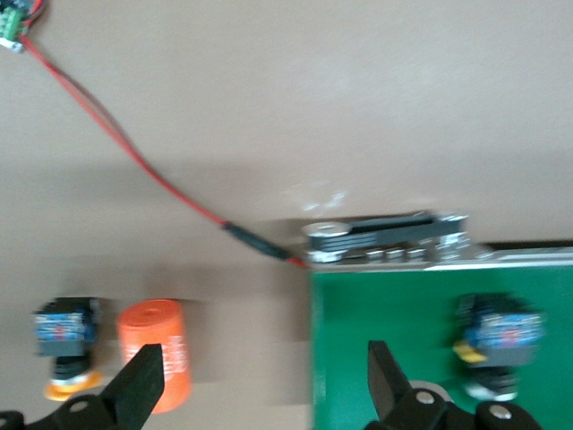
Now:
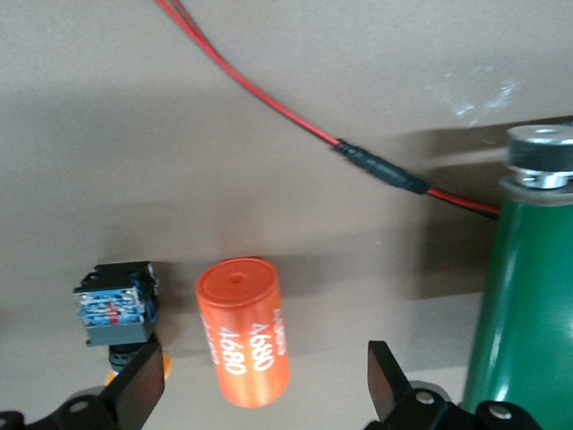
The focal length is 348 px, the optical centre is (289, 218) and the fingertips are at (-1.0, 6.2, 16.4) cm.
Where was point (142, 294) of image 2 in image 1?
[85, 319]
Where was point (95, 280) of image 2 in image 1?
[53, 308]
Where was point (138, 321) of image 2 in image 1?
[78, 338]
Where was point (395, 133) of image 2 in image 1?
[266, 220]
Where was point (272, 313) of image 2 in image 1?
[171, 338]
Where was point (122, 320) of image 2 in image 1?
[66, 337]
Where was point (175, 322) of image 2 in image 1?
[108, 346]
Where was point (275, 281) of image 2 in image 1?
[176, 316]
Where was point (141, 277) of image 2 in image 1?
[85, 307]
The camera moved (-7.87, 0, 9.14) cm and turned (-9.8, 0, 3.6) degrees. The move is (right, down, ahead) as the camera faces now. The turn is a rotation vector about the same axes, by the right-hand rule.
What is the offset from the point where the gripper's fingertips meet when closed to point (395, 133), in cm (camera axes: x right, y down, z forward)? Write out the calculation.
Same point in image 1: (266, 220)
Lens distortion: small
Without the rotation = (266, 220) rotated by (9.8, 0, -3.6) degrees = (264, 161)
Shift in x = 264 - 395 = -131 px
Pixels from centre = 264 - 289 = -25 px
Depth = (focal length * move right - pixels from centre * move ahead) / shift = (348 * (-7.87) - (-25) * 9.14) / (-131) = (-2738.76 - (-228.5)) / (-131) = -2510.26 / (-131) = 19.2 cm
Right of the camera = (x - centre x) * depth / focal length = (395 - 289) * 19.2 / 348 = 5.8 cm
Down from the camera = (y - centre y) * depth / focal length = (133 - 218) * 19.2 / 348 = -4.7 cm
Offset = (right, down, depth) - fingertips = (5.8, -4.7, 19.2) - (-1.0, 6.2, 16.4) = (6.8, -10.9, 2.8) cm
Between the fingers? no
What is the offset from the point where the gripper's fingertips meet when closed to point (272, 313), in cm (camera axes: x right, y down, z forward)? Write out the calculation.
Same point in image 1: (171, 338)
Lens distortion: small
Without the rotation = (171, 338) rotated by (9.8, 0, -3.6) degrees = (182, 281)
Shift in x = 182 - 272 = -90 px
Pixels from centre = 182 - 289 = -107 px
Depth = (focal length * move right - pixels from centre * move ahead) / shift = (348 * (-7.87) - (-107) * 9.14) / (-90) = (-2738.76 - (-977.98)) / (-90) = -1760.78 / (-90) = 19.6 cm
Right of the camera = (x - centre x) * depth / focal length = (272 - 289) * 19.6 / 348 = -1.0 cm
Down from the camera = (y - centre y) * depth / focal length = (313 - 218) * 19.6 / 348 = 5.4 cm
Offset = (right, down, depth) - fingertips = (-1.0, 5.4, 19.6) - (-1.0, 6.2, 16.4) = (0.0, -0.8, 3.2) cm
Between the fingers? no
